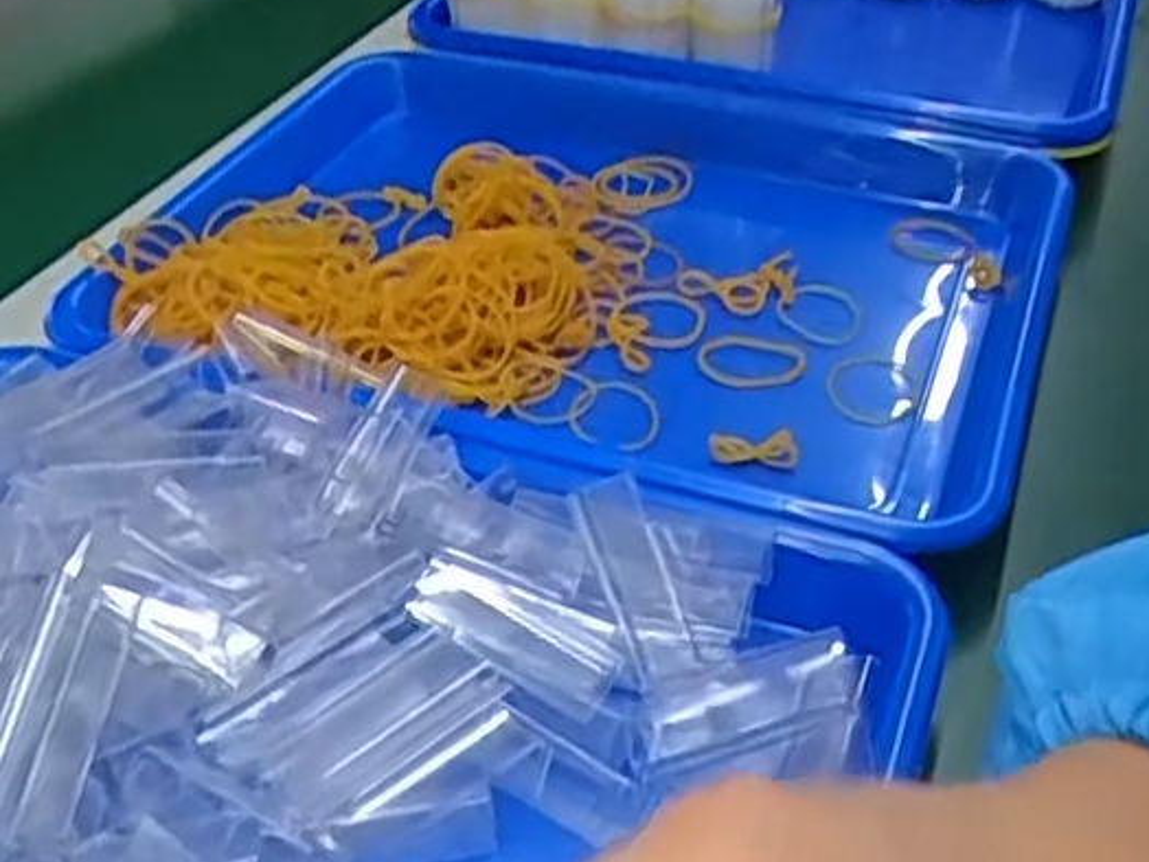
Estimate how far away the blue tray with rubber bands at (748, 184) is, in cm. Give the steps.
Edges: (160, 209), (1034, 390)
Actual size ≈ 34.9 cm
Apparent size = sqrt((1034 - 160)^2 + (390 - 209)^2) = 893 px
Focal length ≈ 1320 px
Depth = focal length * actual size / apparent size = 1320 * 34.9 / 893 = 51.6 cm
